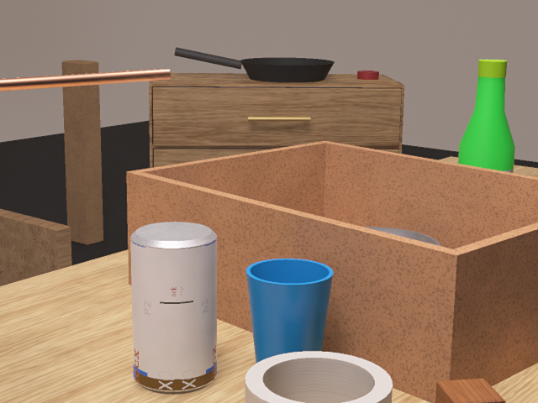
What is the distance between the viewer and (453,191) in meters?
1.015

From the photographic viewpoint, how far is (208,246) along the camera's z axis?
702mm

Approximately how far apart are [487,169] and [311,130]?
130.1 centimetres

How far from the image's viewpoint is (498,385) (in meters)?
0.742

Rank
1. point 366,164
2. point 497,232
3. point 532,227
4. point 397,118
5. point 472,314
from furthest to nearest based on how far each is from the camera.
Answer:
point 397,118 → point 366,164 → point 497,232 → point 532,227 → point 472,314

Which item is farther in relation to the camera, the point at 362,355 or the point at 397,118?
the point at 397,118

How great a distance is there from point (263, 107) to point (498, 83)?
4.221 feet

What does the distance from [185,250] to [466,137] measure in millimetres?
443

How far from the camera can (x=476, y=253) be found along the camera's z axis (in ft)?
2.263

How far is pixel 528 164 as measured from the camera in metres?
5.396

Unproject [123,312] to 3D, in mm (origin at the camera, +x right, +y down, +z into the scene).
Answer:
(-139, 106, 893)

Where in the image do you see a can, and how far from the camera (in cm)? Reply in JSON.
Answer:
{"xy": [174, 306], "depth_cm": 69.8}

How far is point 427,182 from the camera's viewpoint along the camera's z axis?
1039mm

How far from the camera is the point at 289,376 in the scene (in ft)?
2.190

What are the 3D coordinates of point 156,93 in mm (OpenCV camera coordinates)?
(-267, -257, 2228)

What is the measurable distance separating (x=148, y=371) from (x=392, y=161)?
46.0cm

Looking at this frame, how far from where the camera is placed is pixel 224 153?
2.273 metres

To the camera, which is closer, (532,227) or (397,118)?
(532,227)
